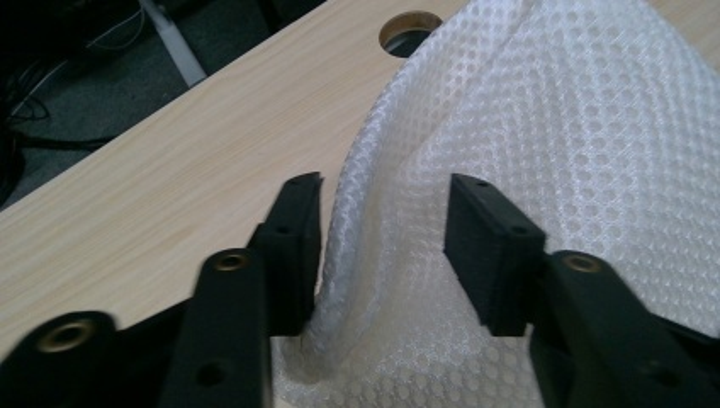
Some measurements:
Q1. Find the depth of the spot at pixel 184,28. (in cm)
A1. Roughly 142.4 centimetres

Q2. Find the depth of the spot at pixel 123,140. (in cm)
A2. Roughly 28.3 centimetres

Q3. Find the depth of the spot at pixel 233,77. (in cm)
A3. Roughly 29.4 centimetres

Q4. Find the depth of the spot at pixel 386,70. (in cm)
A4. Roughly 26.9 centimetres

